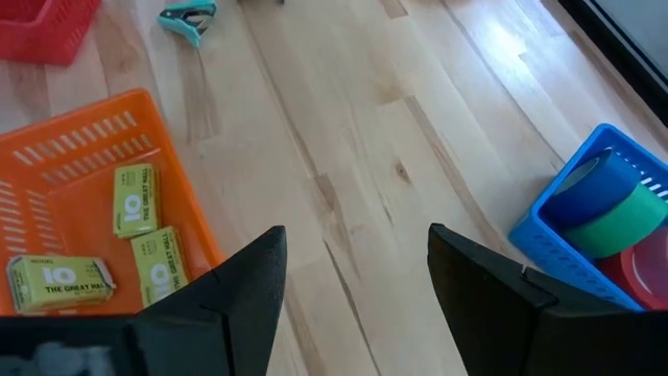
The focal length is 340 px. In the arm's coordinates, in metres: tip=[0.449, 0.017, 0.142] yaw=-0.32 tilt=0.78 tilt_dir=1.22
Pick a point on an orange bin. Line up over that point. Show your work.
Orange bin: pixel (64, 153)
Spot straight below the gripper: (341, 298)
Error right in the picture ≈ -0.201 m
Error up in the picture ≈ 0.094 m
Picture right, in the arm's axes = (cos(yaw), sin(yaw)) = (cos(-0.32), sin(-0.32)) = (0.949, -0.315)
Picture up, in the arm's axes = (-sin(yaw), cos(yaw)) = (0.315, 0.949)
Move = error right × picture right + error up × picture up = -0.201 × (0.949, -0.315) + 0.094 × (0.315, 0.949) = (-0.161, 0.153) m
Target = tip + move = (0.449, 0.017) + (-0.161, 0.153) = (0.288, 0.170) m
Distance to move = √((-0.161)² + 0.153²) = 0.222 m
Lined up already (within 0.02 m)? 0.222 ≥ 0.02, so no
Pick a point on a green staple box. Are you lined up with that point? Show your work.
Green staple box: pixel (56, 282)
Spot straight below the gripper: (341, 298)
Error right in the picture ≈ -0.170 m
Error up in the picture ≈ 0.002 m
Picture right, in the arm's axes = (cos(yaw), sin(yaw)) = (cos(-0.32), sin(-0.32)) = (0.949, -0.315)
Picture up, in the arm's axes = (-sin(yaw), cos(yaw)) = (0.315, 0.949)
Move = error right × picture right + error up × picture up = -0.170 × (0.949, -0.315) + 0.002 × (0.315, 0.949) = (-0.161, 0.055) m
Target = tip + move = (0.449, 0.017) + (-0.161, 0.055) = (0.288, 0.072) m
Distance to move = √((-0.161)² + 0.055²) = 0.170 m
Lined up (within 0.02 m)? 0.170 ≥ 0.02, so no
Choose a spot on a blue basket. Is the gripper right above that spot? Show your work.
Blue basket: pixel (555, 256)
Spot straight below the gripper: (341, 298)
Error right in the picture ≈ 0.149 m
Error up in the picture ≈ 0.024 m
Picture right, in the arm's axes = (cos(yaw), sin(yaw)) = (cos(-0.32), sin(-0.32)) = (0.949, -0.315)
Picture up, in the arm's axes = (-sin(yaw), cos(yaw)) = (0.315, 0.949)
Move = error right × picture right + error up × picture up = 0.149 × (0.949, -0.315) + 0.024 × (0.315, 0.949) = (0.149, -0.024) m
Target = tip + move = (0.449, 0.017) + (0.149, -0.024) = (0.598, -0.007) m
Distance to move = √(0.149² + (-0.024)²) = 0.151 m
Lined up (within 0.02 m)? 0.151 ≥ 0.02, so no
